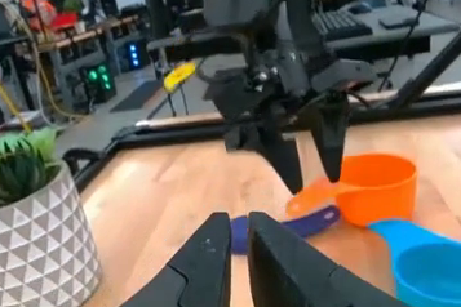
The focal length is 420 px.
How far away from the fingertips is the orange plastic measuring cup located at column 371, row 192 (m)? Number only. 0.329
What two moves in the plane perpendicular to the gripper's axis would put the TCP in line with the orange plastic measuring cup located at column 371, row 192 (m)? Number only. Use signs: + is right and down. (0.155, 0.106)
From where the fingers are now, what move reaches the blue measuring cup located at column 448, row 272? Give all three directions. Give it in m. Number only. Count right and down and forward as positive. (0.185, 0.134, 0.180)
